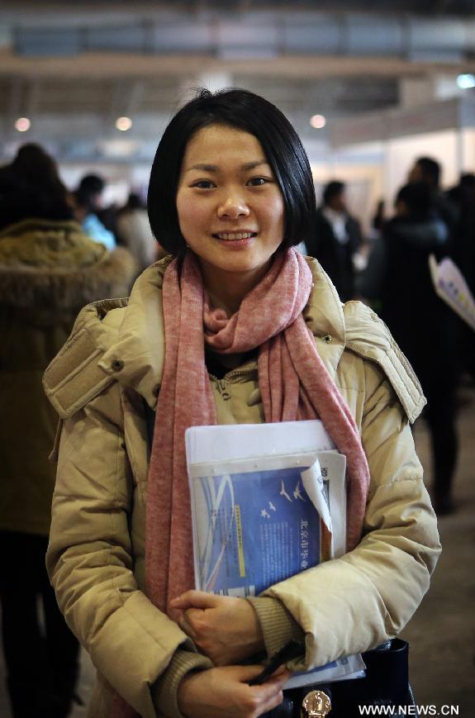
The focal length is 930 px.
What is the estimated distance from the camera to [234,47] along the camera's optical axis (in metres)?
10.1

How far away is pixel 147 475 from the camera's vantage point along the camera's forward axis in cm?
146

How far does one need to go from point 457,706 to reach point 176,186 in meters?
2.24

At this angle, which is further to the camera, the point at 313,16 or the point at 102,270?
the point at 313,16

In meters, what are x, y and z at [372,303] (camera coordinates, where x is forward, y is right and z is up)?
(5.76, 0.84, 0.34)

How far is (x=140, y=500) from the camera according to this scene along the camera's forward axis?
4.83 ft

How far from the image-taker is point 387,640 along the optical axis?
56.0 inches

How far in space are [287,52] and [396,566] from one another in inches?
380

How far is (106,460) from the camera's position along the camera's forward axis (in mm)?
1461

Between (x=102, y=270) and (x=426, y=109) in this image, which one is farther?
(x=426, y=109)

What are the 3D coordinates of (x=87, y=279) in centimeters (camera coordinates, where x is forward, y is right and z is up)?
(268, -43, 23)

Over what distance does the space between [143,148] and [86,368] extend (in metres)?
21.7

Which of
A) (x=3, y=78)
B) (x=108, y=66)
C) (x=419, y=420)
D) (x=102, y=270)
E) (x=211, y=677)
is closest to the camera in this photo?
(x=211, y=677)

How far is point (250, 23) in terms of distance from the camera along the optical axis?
10.1 metres

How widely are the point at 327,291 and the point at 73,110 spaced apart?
20.8 meters

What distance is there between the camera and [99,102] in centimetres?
2011

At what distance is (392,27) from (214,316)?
32.6 ft

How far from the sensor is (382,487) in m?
1.47

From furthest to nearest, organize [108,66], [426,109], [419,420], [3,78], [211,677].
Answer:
[3,78]
[108,66]
[426,109]
[419,420]
[211,677]

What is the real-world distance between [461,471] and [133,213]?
3856 millimetres

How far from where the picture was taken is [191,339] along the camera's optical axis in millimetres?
1457

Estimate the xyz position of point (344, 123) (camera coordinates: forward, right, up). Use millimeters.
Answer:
(11246, 1300, 2850)

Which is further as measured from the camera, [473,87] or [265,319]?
[473,87]
